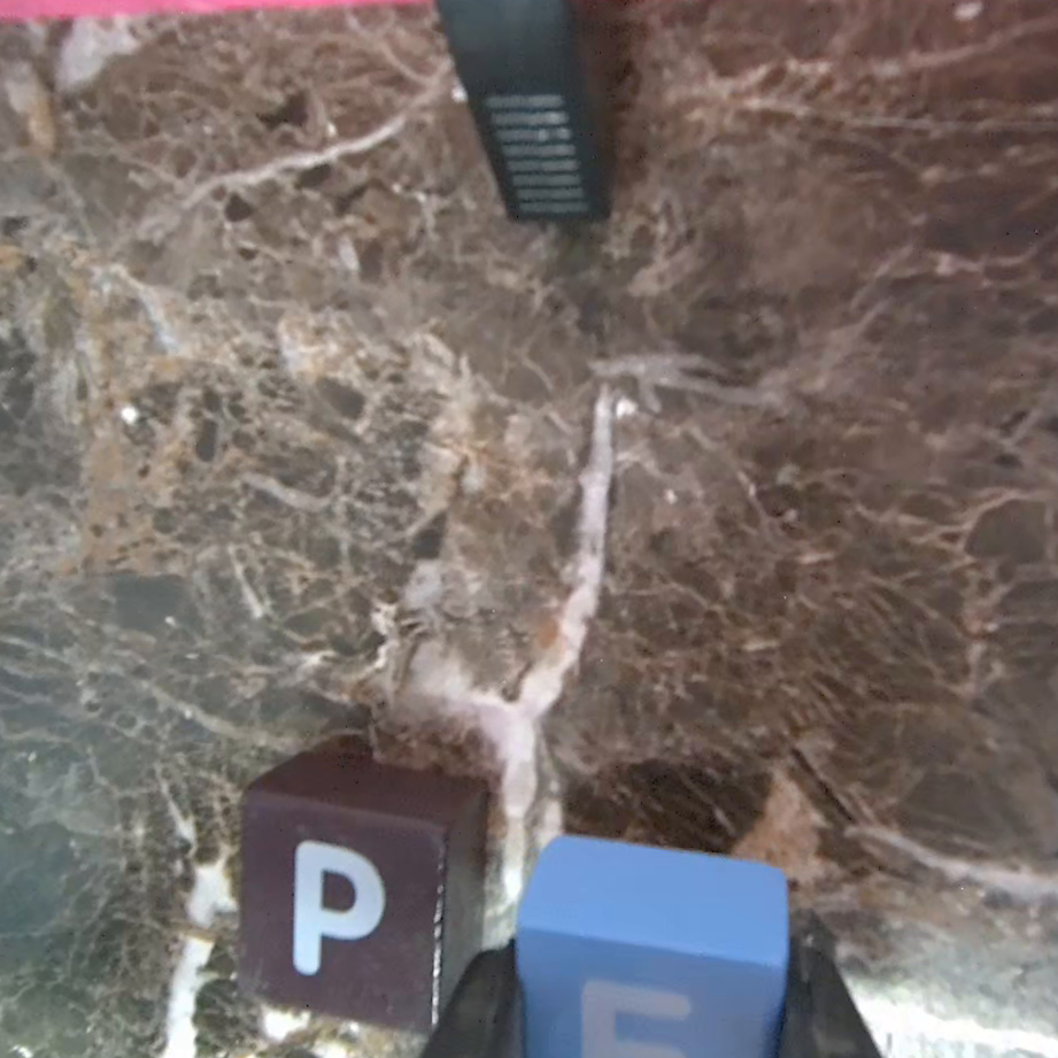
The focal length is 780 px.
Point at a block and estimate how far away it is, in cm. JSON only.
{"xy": [648, 935], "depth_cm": 8.2}
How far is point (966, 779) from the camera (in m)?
0.102
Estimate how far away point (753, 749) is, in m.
0.107
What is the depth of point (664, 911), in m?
0.084
